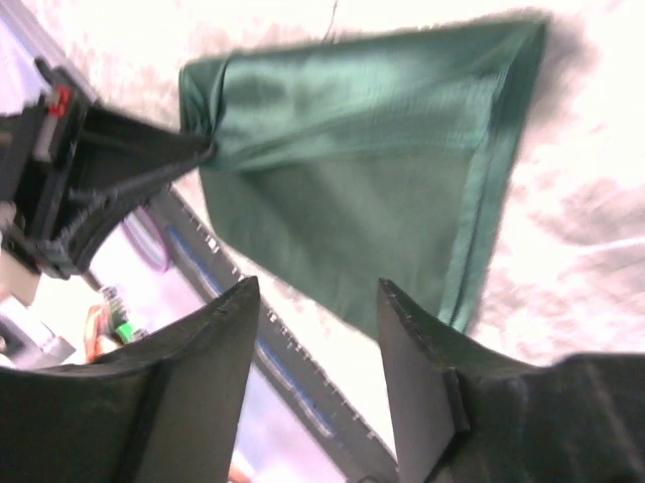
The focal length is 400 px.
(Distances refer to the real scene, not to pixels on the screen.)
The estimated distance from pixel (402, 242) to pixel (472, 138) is 8 cm.
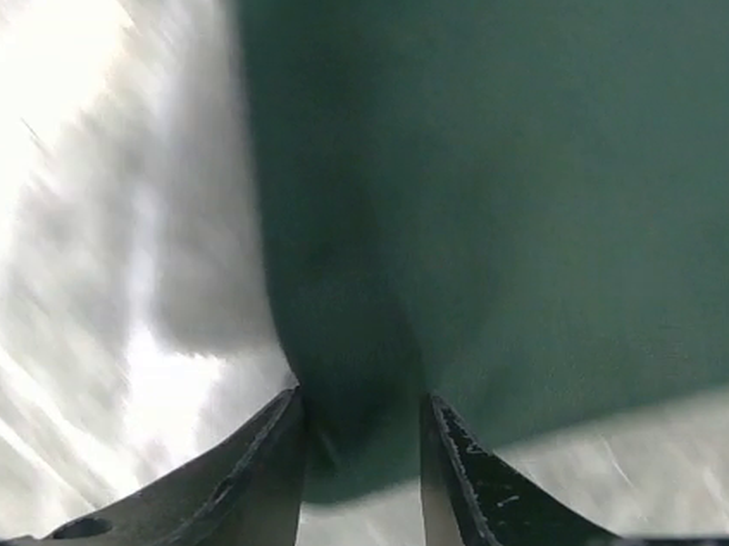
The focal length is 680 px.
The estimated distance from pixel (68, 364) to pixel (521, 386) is 12 cm.
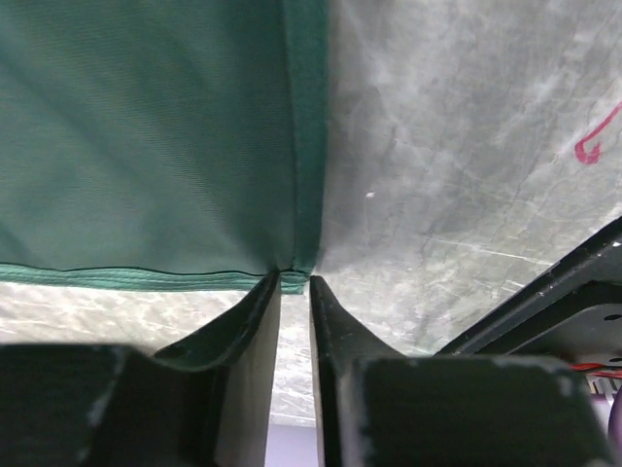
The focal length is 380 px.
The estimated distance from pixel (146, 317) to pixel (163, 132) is 13 cm.
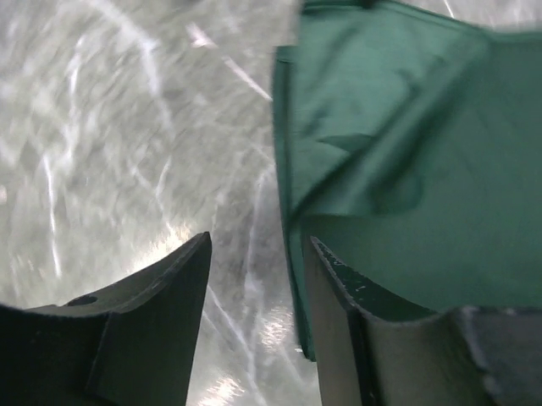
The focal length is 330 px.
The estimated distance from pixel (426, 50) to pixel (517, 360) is 30 cm.
